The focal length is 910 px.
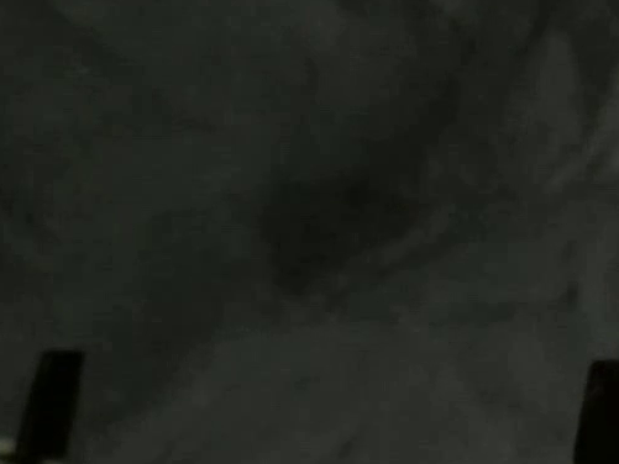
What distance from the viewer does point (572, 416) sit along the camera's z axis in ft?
0.736

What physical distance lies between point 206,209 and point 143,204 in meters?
0.013

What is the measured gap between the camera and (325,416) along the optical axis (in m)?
0.214

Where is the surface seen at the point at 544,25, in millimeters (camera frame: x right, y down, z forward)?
(44, -39, 186)

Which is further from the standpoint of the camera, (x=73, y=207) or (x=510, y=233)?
(x=510, y=233)

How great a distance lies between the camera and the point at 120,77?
6.65 inches

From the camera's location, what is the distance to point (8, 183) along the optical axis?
171 mm

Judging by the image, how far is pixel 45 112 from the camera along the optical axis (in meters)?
0.168

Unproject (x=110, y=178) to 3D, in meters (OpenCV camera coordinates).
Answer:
(-0.039, -0.011, 0.175)

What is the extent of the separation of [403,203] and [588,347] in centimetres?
6.2

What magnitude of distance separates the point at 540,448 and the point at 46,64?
146 millimetres

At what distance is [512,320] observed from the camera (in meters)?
0.216

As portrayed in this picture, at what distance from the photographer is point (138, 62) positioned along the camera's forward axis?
0.169 meters

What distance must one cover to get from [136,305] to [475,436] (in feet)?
0.293

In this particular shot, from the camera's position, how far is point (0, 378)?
0.602ft

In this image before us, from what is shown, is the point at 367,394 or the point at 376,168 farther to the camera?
the point at 367,394

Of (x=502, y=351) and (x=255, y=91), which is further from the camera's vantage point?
(x=502, y=351)

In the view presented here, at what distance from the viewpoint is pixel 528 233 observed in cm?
20.8

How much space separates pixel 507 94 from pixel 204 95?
0.197 ft

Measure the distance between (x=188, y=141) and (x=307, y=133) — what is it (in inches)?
0.94

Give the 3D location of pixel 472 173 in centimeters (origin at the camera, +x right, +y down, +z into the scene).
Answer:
(3.2, -1.2, 19.3)
